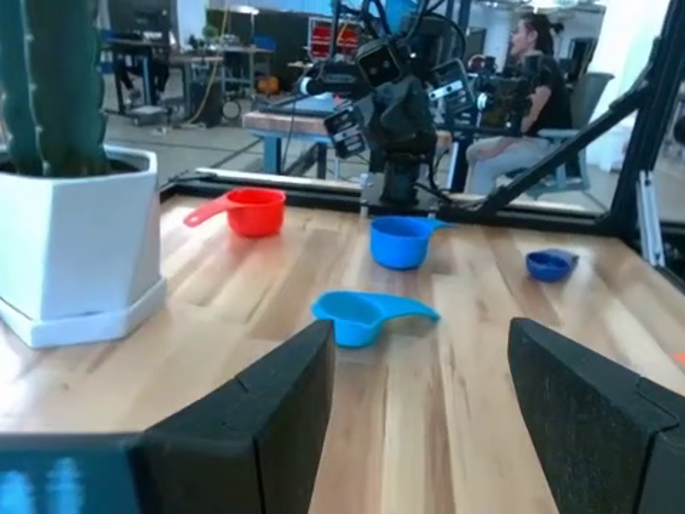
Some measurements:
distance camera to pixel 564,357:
8 cm.
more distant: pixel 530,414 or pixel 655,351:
Pixel 655,351.
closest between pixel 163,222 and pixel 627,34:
Pixel 163,222.
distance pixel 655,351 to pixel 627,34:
367 cm.
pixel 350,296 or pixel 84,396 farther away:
Pixel 350,296.
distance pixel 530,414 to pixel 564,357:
2 cm.
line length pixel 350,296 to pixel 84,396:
22 cm.
